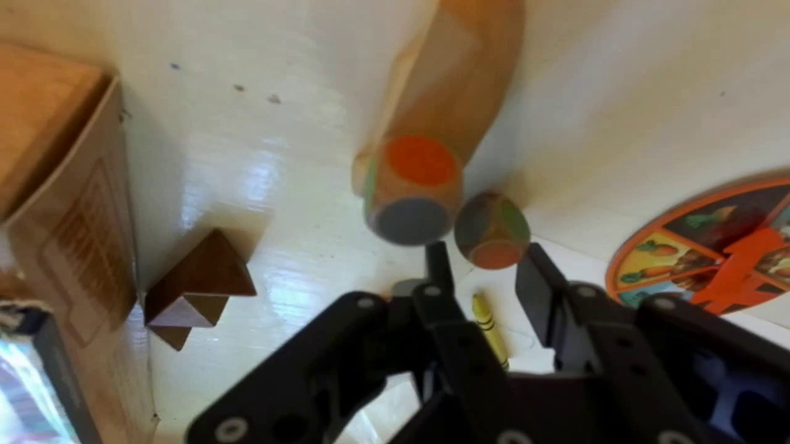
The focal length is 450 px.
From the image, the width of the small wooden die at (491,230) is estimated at 25mm.
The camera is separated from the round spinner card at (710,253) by 174mm.
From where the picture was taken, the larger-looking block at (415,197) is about 92mm away.
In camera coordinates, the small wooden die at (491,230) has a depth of 138mm.
